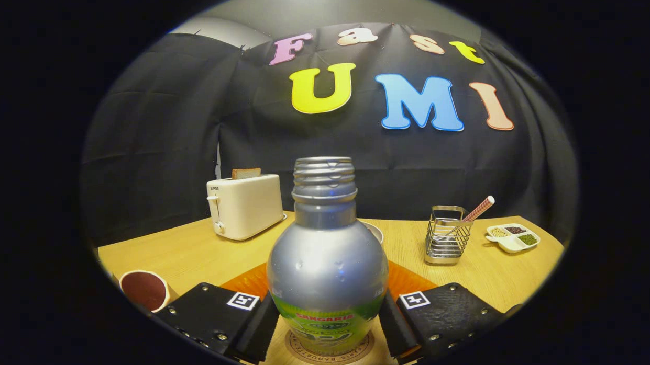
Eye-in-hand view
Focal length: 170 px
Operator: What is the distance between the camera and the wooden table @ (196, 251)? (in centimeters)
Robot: 27.3 centimeters or so.
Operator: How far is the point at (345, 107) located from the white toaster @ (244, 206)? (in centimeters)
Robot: My estimate is 50.6 centimeters.
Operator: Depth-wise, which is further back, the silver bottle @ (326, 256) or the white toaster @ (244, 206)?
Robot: That would be the white toaster.
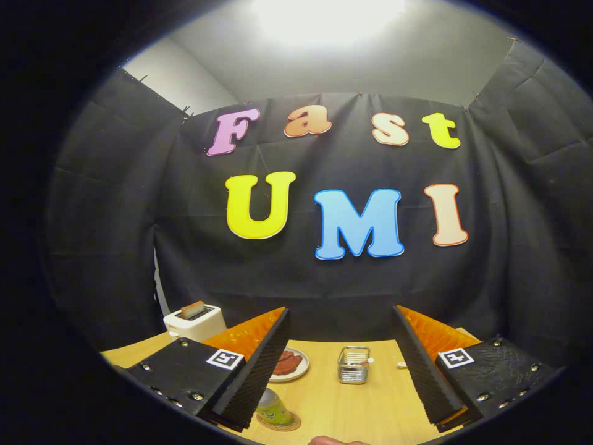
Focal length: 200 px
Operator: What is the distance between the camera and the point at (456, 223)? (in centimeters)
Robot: 58.4 centimeters or so.
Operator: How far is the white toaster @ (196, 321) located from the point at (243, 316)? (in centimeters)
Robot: My estimate is 29.7 centimeters.
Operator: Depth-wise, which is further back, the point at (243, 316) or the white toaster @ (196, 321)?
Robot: That would be the point at (243, 316).
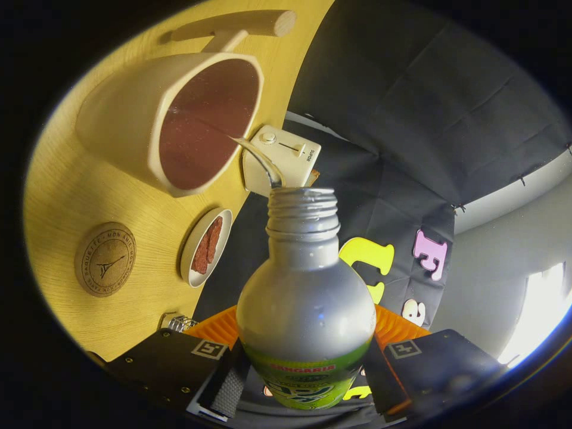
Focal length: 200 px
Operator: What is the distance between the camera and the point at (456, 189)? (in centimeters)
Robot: 94.5 centimeters or so.
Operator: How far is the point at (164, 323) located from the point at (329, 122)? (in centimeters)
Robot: My estimate is 116.1 centimeters.
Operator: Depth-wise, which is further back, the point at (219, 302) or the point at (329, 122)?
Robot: That would be the point at (329, 122).
